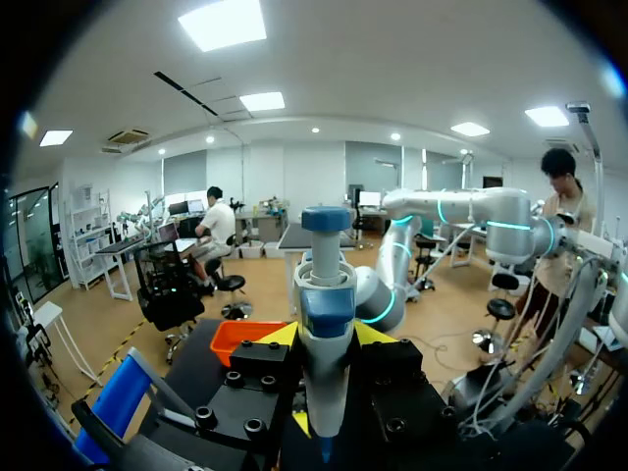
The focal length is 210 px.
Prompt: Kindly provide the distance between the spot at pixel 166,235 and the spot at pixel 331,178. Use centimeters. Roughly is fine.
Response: It comes to 410 centimeters.

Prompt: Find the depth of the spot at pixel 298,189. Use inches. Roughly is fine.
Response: I'd estimate 198 inches.

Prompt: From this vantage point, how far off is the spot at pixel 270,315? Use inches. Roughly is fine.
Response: The camera is 82 inches from the spot at pixel 270,315.

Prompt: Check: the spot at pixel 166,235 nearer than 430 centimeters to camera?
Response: Yes.

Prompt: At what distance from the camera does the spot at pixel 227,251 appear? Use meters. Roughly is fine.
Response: The camera is 2.42 meters from the spot at pixel 227,251.

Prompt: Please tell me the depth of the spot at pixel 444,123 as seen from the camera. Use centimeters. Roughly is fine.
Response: About 293 centimeters from the camera.

